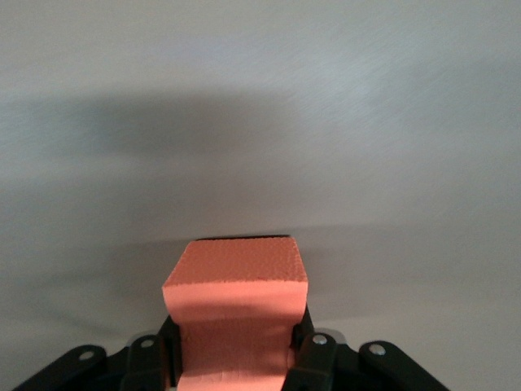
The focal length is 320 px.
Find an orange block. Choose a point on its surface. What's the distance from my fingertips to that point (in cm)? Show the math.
Where the fingertips would meet: at (241, 311), depth ≈ 16.4 cm
Orange block: at (236, 292), depth ≈ 12.1 cm
Forward = object depth − fingertip depth = 12.1 − 16.4 = -4.3 cm
Right of the fingertips ≈ 0.1 cm
Down from the fingertips ≈ -2.3 cm
Distance = √(forward² + right² + down²) = √((-4.3)² + 0.1² + (-2.3)²) = 4.9 cm
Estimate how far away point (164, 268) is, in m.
0.18
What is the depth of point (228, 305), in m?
0.12
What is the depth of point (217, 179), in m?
0.17
